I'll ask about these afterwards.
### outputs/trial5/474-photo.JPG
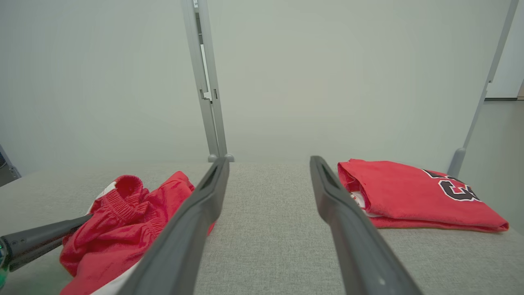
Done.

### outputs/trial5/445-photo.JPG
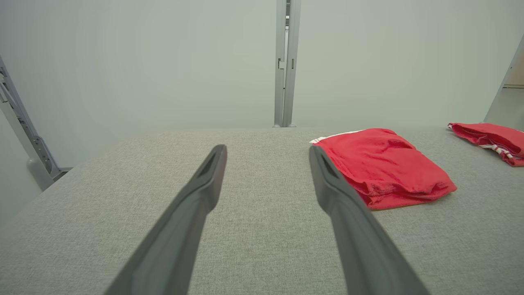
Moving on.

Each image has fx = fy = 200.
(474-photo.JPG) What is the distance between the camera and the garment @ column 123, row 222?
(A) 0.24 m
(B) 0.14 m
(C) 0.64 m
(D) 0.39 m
A
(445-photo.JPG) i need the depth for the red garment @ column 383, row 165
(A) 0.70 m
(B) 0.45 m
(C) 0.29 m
C
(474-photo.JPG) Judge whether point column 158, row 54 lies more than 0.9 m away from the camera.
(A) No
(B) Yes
A
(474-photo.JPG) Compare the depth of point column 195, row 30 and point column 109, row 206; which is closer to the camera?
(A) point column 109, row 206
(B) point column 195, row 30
A
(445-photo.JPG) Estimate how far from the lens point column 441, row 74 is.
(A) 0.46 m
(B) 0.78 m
B
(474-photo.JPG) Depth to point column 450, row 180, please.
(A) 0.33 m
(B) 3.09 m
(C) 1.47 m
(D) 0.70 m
A
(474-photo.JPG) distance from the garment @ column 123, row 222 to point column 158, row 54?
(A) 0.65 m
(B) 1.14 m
A
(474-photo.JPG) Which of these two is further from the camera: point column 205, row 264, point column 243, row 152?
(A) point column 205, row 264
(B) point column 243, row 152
B
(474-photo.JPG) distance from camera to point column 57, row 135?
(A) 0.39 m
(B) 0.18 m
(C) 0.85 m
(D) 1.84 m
C
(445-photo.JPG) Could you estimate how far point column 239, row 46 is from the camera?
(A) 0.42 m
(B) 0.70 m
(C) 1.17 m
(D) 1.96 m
B
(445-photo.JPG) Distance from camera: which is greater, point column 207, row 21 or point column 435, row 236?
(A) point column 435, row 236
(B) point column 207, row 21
B
